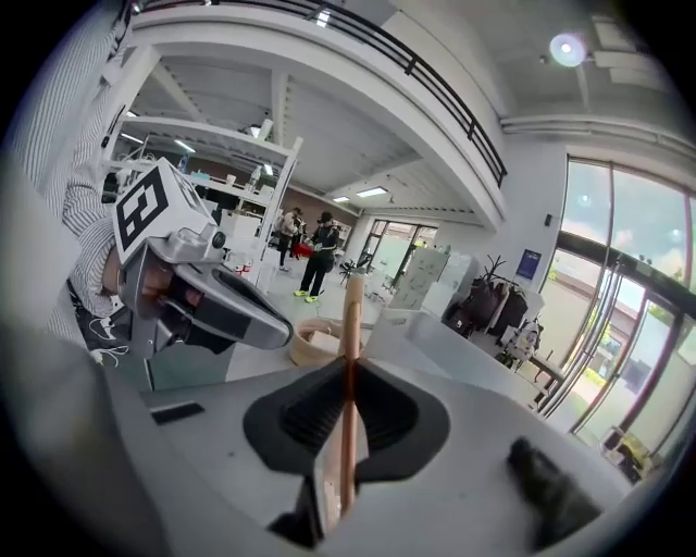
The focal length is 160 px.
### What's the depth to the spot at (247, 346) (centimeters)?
~39.4 centimeters.

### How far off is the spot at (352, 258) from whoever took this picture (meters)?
~5.348 meters.

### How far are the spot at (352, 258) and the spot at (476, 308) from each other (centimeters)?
~397.3 centimeters.

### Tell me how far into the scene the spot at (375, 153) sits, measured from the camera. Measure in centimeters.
~245.4 centimeters.

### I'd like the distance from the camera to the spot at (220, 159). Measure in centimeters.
~406.4 centimeters.

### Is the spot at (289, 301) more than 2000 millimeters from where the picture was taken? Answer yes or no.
Yes.

